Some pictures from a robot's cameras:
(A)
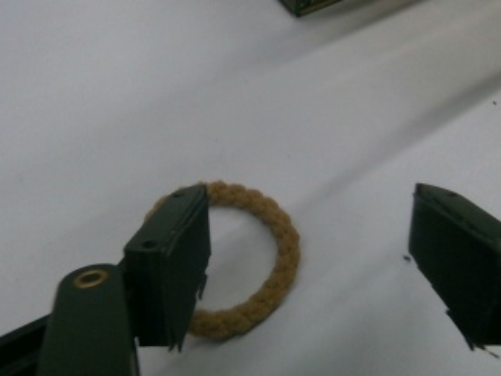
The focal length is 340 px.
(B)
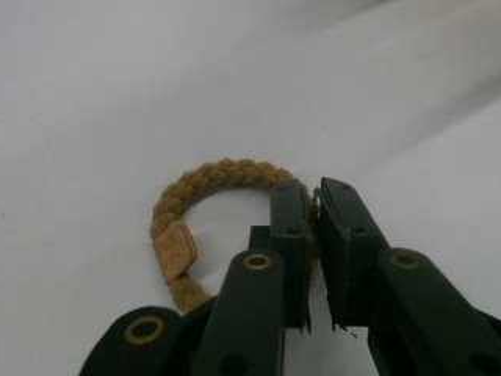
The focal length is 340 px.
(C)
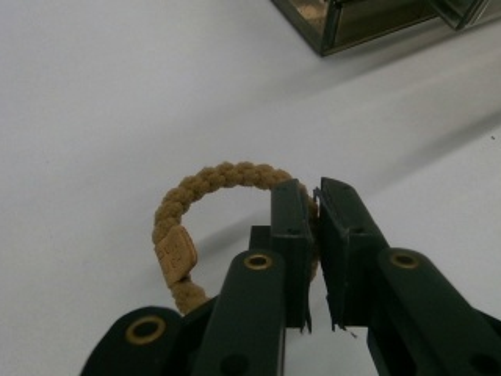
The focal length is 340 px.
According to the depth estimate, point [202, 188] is 10.2 centimeters from the camera.
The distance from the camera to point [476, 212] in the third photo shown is 15.7 centimeters.
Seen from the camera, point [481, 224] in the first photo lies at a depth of 7.1 centimeters.
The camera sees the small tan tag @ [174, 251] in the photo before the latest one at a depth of 9.6 centimeters.
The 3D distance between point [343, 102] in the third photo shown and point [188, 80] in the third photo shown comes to 9.0 centimeters.
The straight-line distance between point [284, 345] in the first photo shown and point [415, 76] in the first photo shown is 14.1 centimeters.
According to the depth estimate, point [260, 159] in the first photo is 14.2 centimeters from the camera.
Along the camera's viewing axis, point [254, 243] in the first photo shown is 12.6 centimeters out.
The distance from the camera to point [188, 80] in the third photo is 19.8 centimeters.
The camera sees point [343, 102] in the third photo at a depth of 19.1 centimeters.
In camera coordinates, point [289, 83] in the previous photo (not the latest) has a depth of 14.1 centimeters.
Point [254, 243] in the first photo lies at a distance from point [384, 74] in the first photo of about 10.8 centimeters.
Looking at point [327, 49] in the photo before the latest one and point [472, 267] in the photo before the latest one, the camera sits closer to point [472, 267] in the photo before the latest one.
